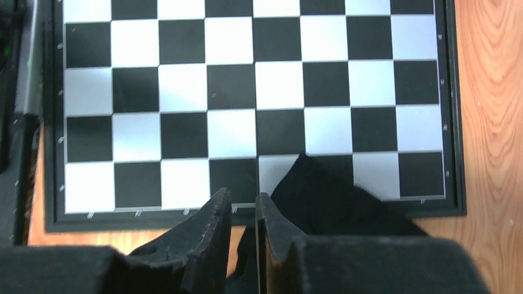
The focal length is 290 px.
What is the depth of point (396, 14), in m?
0.224
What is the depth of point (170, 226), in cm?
21.5
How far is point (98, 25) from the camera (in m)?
0.218
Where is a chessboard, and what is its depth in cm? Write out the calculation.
Location: (202, 88)
Edge pixels: (44, 115), (458, 108)
Span in the image = √((458 - 44)² + (115 - 108)²) = 414 px
Real span ≈ 31.4 cm
Depth = focal length × real span / span in the image = 290 × 31.4 / 414 = 22.0 cm
